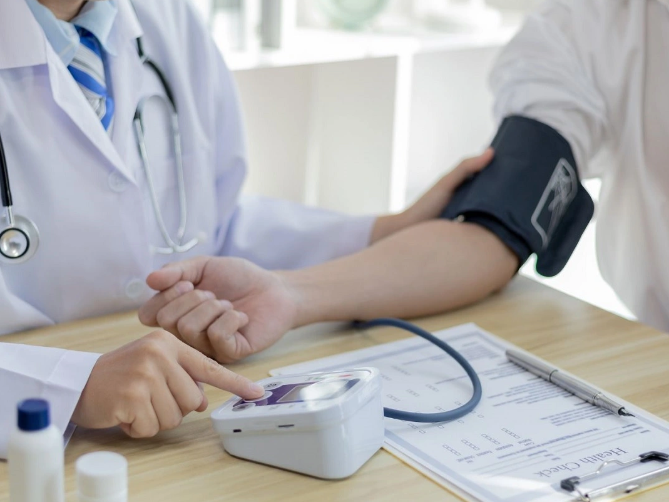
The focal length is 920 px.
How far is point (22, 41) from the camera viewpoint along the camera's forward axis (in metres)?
1.10

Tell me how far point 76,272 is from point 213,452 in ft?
1.36

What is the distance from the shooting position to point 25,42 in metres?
1.10

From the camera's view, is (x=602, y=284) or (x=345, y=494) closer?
(x=345, y=494)

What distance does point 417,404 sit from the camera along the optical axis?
3.25 feet

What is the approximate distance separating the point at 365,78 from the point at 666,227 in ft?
3.55

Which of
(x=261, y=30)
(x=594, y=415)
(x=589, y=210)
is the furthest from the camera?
(x=261, y=30)

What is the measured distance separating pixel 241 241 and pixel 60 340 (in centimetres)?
39

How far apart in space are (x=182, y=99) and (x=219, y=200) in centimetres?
19

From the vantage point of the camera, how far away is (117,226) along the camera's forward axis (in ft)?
3.97

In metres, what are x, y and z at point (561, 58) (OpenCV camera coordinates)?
(0.36, -0.31, 1.46)

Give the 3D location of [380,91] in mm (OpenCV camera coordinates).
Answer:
(117, -409, 2351)

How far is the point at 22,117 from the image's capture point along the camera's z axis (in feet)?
3.67

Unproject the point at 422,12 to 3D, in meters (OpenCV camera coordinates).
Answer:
(0.26, -0.69, 2.67)

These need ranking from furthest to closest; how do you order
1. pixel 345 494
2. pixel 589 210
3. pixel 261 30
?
pixel 261 30 → pixel 589 210 → pixel 345 494

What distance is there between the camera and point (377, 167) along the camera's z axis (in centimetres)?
242

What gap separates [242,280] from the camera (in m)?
1.16

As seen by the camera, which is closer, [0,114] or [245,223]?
[0,114]

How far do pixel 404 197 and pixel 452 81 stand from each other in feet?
1.17

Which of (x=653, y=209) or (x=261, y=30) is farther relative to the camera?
(x=261, y=30)

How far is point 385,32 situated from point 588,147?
1.24 metres

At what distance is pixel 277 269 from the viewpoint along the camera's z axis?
146 cm

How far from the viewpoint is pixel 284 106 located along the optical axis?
2297mm
